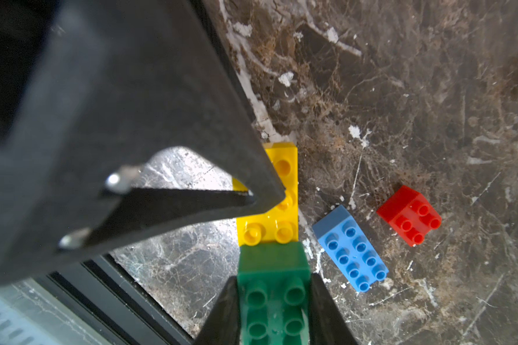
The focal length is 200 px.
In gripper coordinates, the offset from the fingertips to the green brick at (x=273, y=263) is 1 mm to the left, 15 mm up and 1 mm back.
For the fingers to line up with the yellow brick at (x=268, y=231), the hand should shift 4 mm to the left.
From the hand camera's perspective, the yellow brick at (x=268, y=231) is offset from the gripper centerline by 20 mm up.
